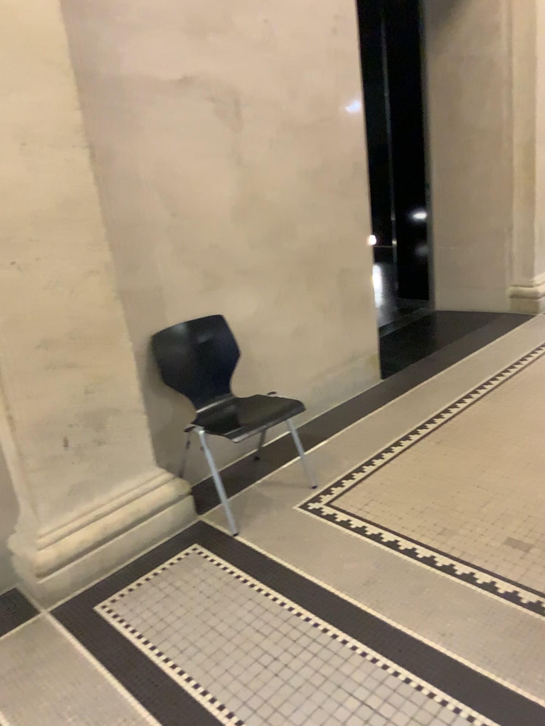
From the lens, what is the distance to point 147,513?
255cm

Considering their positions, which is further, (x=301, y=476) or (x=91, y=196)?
(x=301, y=476)

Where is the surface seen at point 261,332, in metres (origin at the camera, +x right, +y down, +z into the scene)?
(-0.07, -0.16, 3.23)

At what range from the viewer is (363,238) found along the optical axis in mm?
3689

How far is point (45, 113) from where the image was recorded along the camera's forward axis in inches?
81.9

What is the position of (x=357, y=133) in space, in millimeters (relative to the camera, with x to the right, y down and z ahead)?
(489, -1324, 3500)

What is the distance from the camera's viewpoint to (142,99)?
251 centimetres

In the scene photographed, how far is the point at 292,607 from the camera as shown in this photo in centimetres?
211

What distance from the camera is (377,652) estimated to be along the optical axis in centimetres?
187

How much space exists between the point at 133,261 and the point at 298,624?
1590mm

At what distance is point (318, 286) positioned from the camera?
3479mm

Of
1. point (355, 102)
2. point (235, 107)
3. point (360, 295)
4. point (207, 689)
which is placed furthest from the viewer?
point (360, 295)

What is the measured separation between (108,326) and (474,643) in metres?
1.70

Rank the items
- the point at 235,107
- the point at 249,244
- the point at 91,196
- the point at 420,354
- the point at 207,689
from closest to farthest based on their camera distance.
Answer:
the point at 207,689 → the point at 91,196 → the point at 235,107 → the point at 249,244 → the point at 420,354

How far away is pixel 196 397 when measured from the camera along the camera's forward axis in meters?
2.85

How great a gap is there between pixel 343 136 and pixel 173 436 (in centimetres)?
194

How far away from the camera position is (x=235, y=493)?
2.87 m

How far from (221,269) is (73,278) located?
0.88 m

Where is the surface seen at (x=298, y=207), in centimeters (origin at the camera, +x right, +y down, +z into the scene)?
(13, -84, 327)

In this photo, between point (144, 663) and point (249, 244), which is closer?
point (144, 663)

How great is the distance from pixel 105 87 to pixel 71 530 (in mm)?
1753

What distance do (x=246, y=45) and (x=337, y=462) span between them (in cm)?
207

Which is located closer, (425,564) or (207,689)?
(207,689)
